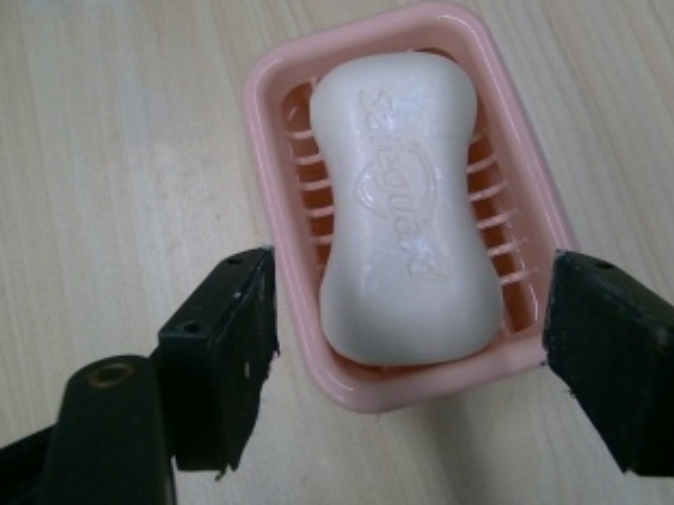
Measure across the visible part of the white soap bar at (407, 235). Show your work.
Real size ≈ 9.0 cm
Opposite edges: (398, 52), (415, 364)
Size in pixels = sqrt((415 - 398)^2 + (364 - 52)^2) = 312 px
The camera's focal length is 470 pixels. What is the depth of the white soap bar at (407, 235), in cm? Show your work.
Distance = focal length * real size / size in pixels = 470 * 9.0 / 312 = 13.6 cm
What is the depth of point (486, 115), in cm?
15.5
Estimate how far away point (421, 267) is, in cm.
12.3
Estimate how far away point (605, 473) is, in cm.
15.3
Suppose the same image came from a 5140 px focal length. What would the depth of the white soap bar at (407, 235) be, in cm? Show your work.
Distance = focal length * real size / size in pixels = 5140 * 9.0 / 312 = 148.3 cm
